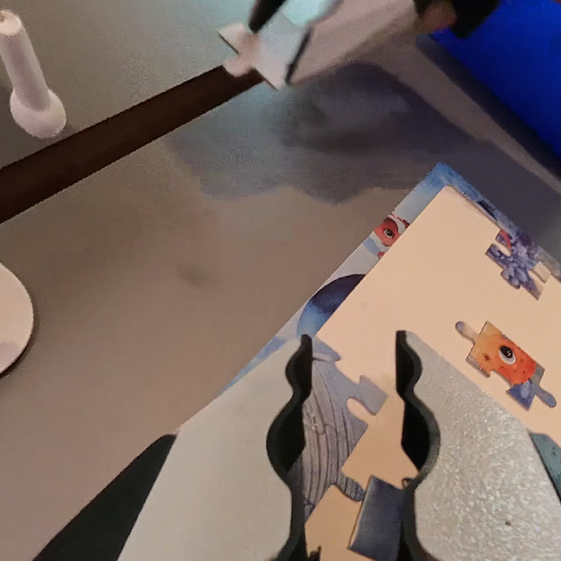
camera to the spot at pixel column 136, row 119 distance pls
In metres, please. Roughly 0.275 m.
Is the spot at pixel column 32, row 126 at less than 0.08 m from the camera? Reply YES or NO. NO
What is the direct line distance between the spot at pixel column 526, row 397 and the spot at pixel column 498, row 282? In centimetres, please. Best guess: 8.0 cm.
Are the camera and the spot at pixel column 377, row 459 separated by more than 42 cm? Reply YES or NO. NO
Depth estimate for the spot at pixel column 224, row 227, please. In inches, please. It's roughly 9.9 in from the lens.
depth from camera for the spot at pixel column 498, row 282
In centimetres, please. About 29.4 cm from the camera.
